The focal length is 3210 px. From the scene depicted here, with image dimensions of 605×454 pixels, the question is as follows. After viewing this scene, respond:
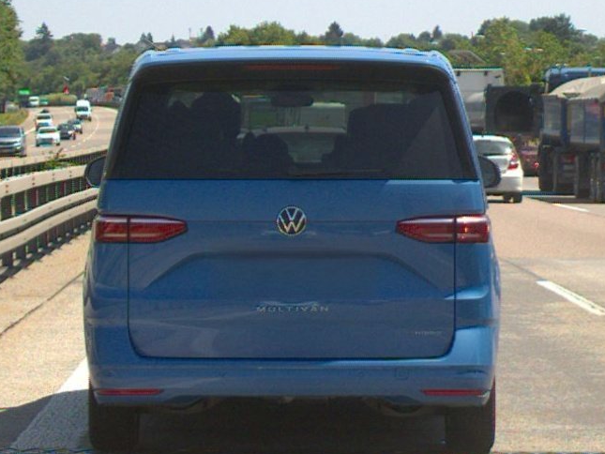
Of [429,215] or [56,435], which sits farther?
[56,435]

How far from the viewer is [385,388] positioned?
45.1ft

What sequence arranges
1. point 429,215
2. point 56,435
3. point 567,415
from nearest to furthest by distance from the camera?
point 429,215 < point 56,435 < point 567,415

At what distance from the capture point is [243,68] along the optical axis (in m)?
13.8

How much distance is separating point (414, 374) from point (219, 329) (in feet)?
2.82

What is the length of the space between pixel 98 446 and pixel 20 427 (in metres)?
1.06

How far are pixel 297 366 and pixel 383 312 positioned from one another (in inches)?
17.1

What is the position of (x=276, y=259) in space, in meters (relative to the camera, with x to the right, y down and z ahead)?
(-0.11, 0.14, 13.85)

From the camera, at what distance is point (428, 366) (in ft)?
45.1

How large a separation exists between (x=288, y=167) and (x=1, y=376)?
19.7ft

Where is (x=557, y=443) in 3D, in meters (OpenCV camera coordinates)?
(1.21, 1.02, 15.20)

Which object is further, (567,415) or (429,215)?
(567,415)

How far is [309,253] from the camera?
1380cm

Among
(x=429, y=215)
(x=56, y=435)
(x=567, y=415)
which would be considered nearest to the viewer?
(x=429, y=215)

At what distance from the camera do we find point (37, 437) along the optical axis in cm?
1513

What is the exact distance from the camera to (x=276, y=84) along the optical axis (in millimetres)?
13946

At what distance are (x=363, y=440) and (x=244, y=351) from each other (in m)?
1.60

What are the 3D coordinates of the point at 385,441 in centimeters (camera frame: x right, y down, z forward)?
(39, 101, 1524)

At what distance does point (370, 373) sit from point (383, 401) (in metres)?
0.18

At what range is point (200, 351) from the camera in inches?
546

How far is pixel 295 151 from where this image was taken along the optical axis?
46.5 ft

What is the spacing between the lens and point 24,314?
26.0 metres
